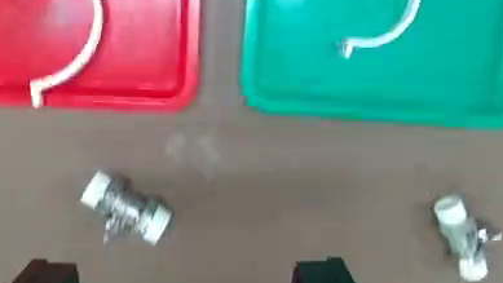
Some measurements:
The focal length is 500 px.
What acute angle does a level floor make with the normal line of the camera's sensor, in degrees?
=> 77 degrees
